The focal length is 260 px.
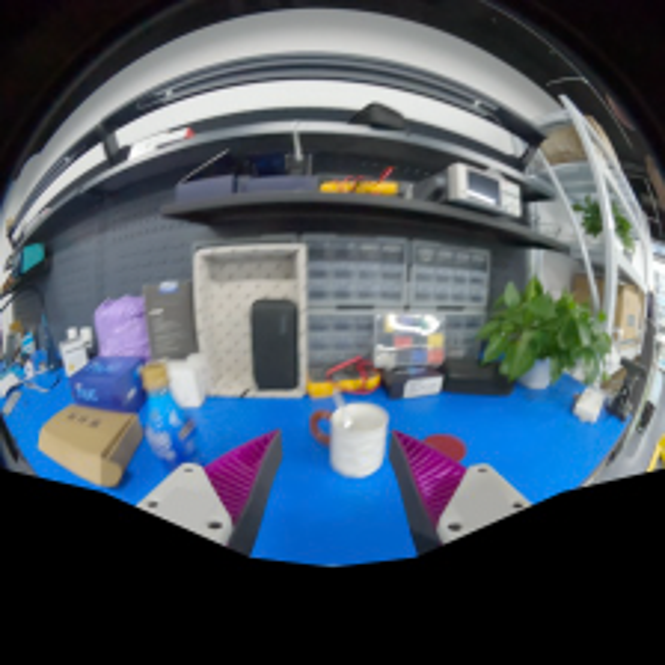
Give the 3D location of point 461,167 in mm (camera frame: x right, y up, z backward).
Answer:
(273, 350, -421)

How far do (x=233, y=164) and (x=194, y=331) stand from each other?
45.1 centimetres

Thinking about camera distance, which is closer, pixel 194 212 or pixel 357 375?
pixel 194 212

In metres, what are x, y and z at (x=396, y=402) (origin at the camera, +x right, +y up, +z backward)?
(0.147, -0.169, -0.587)

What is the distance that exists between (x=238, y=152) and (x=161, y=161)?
0.820 ft

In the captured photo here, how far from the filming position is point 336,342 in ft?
2.265

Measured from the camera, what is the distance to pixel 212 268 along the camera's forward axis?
22.95 inches

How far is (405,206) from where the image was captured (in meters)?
0.480

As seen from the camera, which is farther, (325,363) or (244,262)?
(325,363)

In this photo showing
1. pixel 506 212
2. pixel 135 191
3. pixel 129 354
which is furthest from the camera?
pixel 135 191

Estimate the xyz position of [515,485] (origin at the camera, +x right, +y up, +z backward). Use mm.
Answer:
(299, -255, -284)

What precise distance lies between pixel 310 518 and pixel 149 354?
0.549m

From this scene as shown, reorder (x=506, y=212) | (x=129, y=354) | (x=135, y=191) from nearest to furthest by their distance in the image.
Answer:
(x=506, y=212)
(x=129, y=354)
(x=135, y=191)

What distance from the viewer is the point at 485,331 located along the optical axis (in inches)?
25.13

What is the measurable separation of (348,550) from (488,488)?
0.862ft

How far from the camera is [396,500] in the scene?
307mm

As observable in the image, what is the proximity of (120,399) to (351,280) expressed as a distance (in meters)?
0.633

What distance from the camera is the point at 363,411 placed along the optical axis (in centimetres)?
40.0

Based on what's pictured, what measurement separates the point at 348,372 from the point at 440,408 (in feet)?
0.806

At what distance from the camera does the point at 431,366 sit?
0.661 metres

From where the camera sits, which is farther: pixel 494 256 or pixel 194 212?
pixel 494 256

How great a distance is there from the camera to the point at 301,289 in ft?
1.802

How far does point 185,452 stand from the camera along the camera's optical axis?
0.712 ft
